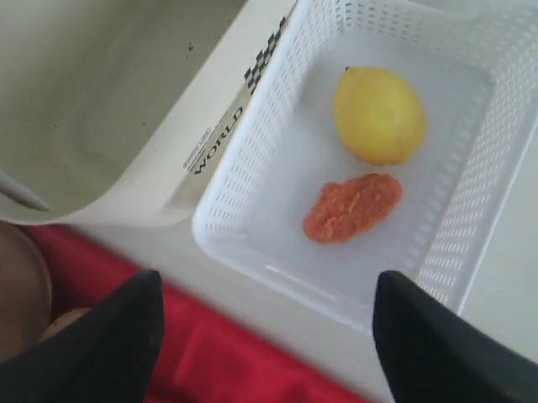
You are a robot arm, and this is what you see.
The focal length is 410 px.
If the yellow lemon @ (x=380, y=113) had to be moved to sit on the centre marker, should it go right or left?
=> left
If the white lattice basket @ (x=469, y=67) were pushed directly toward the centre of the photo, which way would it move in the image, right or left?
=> left
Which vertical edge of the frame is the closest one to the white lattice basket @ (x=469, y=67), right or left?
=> right
